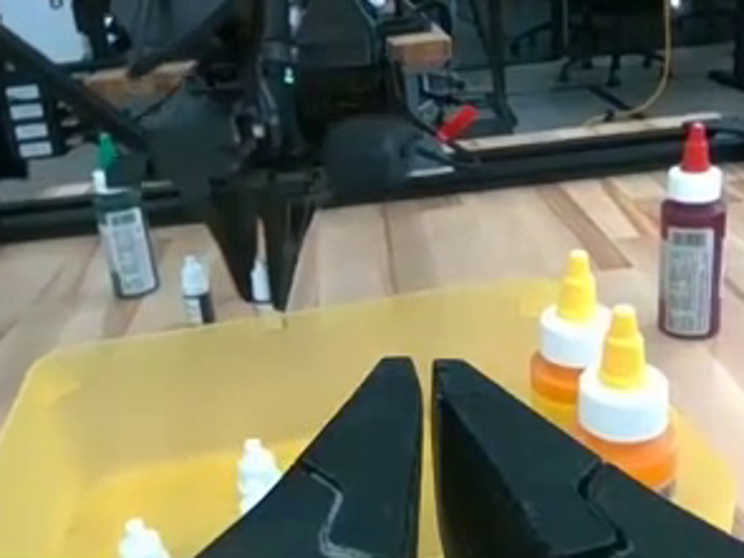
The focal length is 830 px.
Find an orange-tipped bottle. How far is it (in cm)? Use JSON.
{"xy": [629, 433], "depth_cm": 24.6}
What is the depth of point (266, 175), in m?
0.483
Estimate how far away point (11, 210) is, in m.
0.795
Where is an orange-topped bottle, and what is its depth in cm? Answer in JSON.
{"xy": [573, 321], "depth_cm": 29.4}
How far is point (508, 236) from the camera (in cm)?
65.1
